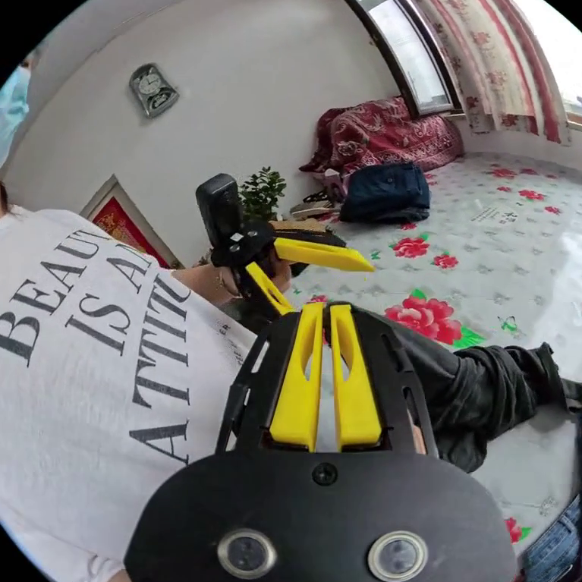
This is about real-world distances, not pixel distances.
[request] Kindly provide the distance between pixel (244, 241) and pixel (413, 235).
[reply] Approx. 0.75 m.
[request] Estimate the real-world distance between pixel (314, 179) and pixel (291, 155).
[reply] Approx. 0.27 m.
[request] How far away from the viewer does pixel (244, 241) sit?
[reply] Approx. 0.24 m.
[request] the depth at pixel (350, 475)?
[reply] Approx. 0.04 m.
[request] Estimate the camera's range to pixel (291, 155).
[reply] Approx. 1.54 m.
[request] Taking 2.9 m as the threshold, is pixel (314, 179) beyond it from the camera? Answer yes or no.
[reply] No.
